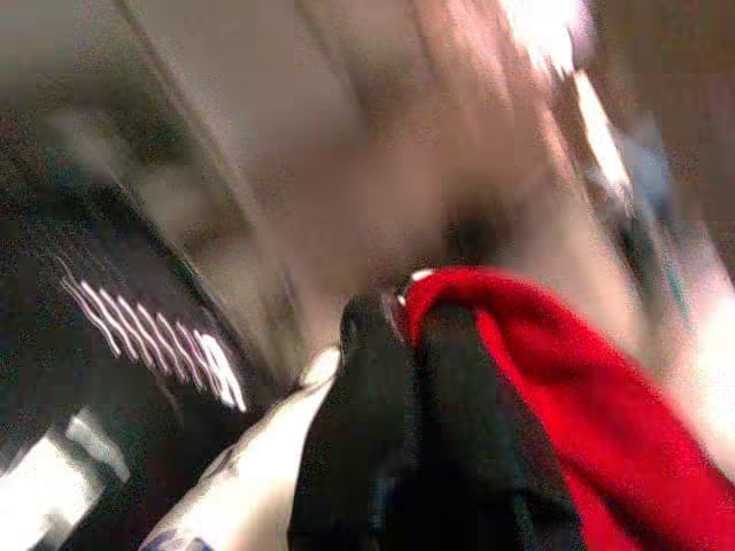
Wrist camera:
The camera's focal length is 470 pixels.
From the lens, the spot at pixel column 480, row 292 is about 9.0 cm away.
From the look of it, the spot at pixel column 519, row 416 is 6.2 cm from the camera.
The z-distance from the camera to the spot at pixel column 513, row 359 is 9.2 cm.
The distance between the lens and the spot at pixel column 374, row 361 is 6.8 cm.
